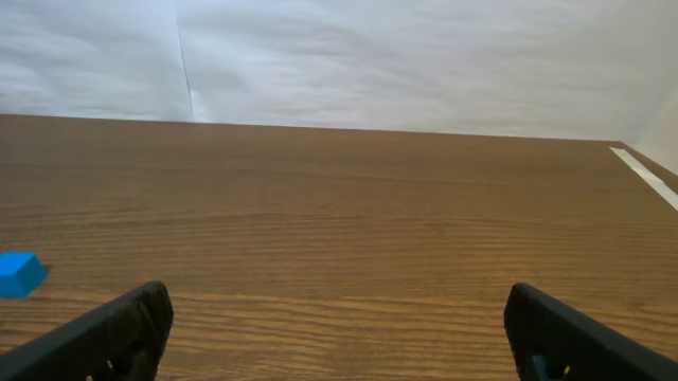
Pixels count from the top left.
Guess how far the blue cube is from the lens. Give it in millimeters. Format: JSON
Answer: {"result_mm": 289}
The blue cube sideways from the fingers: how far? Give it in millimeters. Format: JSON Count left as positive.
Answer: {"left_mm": 267}
